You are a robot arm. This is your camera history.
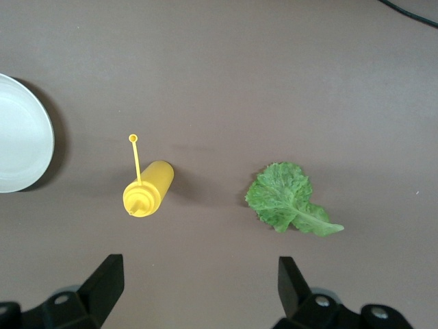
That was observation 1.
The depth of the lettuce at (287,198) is 45.4 centimetres.
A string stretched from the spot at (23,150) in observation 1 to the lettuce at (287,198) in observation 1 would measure 46.5 centimetres.
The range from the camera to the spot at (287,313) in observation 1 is 12.6 centimetres.
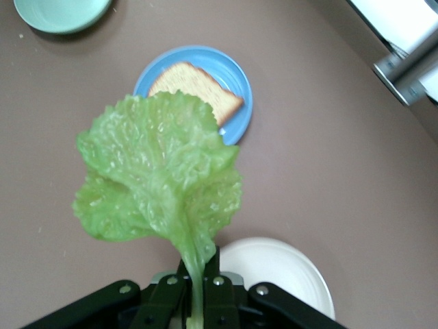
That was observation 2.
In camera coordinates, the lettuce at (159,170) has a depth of 14.4 centimetres.
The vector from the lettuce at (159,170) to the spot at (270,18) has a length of 44.3 centimetres.
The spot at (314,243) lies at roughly 40.7 centimetres from the camera.
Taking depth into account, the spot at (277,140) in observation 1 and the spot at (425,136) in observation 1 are 25.6 centimetres apart.
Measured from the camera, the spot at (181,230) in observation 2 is 14.0 centimetres away.
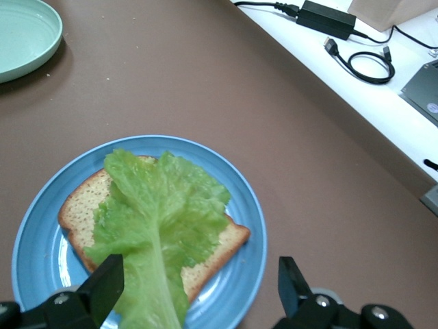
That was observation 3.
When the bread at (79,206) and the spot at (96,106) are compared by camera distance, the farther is the spot at (96,106).
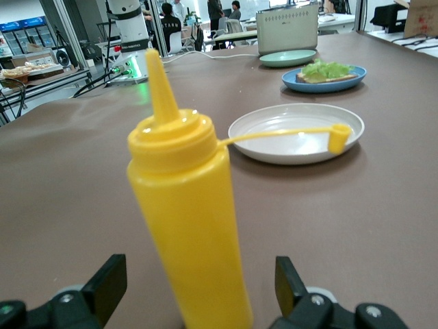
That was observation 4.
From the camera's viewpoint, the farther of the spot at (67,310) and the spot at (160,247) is the spot at (160,247).
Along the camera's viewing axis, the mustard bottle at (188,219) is 10.9 centimetres out.
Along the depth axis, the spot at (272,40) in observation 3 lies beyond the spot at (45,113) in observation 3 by 16.7 centimetres.
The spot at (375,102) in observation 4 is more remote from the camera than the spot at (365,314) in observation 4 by 41.6 centimetres.
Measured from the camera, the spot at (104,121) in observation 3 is 31.1 centimetres away.
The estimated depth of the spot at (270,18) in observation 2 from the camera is 47.3 centimetres.
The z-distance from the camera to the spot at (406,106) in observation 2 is 42.7 centimetres.
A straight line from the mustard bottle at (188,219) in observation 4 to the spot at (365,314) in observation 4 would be 7.4 centimetres long.
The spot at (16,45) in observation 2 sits 51.6 centimetres from the camera.
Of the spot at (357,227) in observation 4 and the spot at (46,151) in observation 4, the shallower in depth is the spot at (357,227) in observation 4.
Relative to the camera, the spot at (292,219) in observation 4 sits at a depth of 26.6 centimetres.
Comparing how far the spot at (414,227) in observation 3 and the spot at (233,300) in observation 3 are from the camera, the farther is the spot at (414,227) in observation 3.
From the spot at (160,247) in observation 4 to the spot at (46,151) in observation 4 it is 51.9 centimetres.
